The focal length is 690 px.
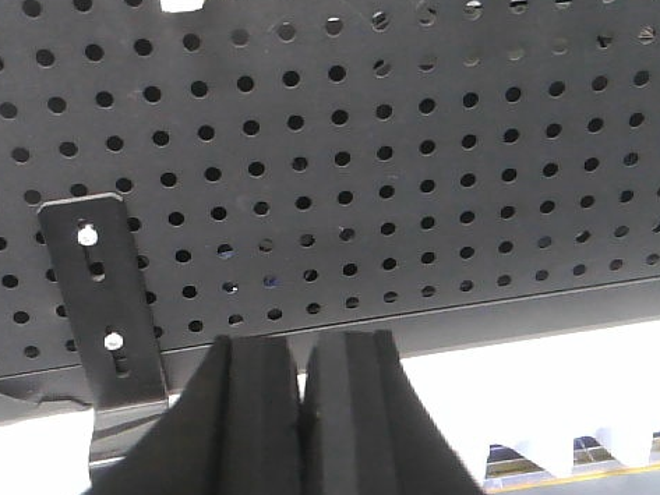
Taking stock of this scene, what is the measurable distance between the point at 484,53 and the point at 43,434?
224 millimetres

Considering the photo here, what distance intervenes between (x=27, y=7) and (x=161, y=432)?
0.587 ft

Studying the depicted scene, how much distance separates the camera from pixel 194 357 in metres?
0.28

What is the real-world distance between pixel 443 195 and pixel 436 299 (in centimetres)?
4.7

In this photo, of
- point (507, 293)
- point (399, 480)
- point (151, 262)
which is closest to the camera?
point (399, 480)

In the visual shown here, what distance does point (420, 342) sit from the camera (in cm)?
29.7

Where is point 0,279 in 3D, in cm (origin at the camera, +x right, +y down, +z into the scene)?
(-12.2, 1.2, 25.2)

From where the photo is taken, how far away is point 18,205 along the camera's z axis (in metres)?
0.24

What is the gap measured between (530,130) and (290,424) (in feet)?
0.65

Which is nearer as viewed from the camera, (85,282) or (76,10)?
(76,10)

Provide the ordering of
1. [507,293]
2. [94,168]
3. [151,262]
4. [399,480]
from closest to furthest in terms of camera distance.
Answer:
[399,480], [94,168], [151,262], [507,293]

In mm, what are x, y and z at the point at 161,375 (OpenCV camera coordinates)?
(-68, 52, 279)

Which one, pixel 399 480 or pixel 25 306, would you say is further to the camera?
pixel 25 306

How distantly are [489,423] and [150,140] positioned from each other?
6.89 inches

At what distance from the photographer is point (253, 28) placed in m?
0.22

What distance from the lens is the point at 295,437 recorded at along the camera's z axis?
0.09m

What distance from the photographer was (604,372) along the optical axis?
0.972ft

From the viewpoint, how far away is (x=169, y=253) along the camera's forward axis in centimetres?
25.8

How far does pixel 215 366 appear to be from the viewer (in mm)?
99

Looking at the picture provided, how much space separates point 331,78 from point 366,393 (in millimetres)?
167

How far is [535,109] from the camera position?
10.01 inches

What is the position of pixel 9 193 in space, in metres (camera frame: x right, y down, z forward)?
(-0.113, -0.019, 0.237)

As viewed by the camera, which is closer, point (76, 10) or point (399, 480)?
point (399, 480)
